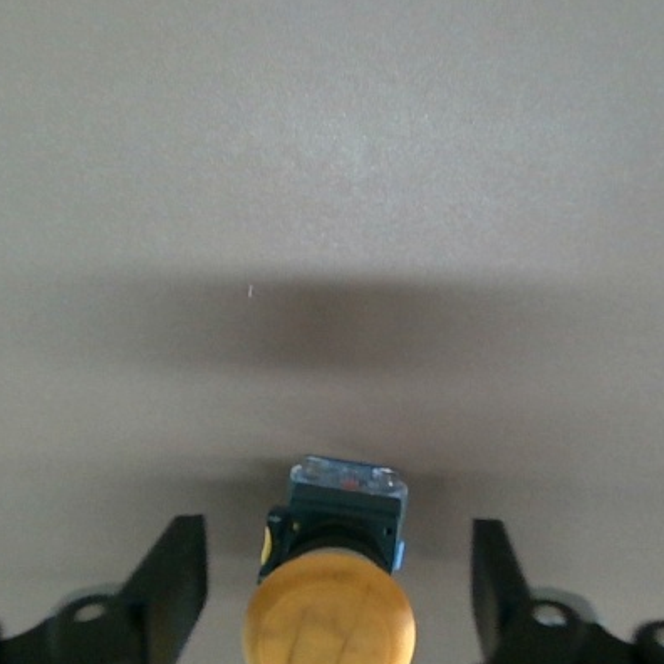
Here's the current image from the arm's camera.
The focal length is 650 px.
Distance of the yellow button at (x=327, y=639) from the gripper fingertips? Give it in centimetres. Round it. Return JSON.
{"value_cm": 3}
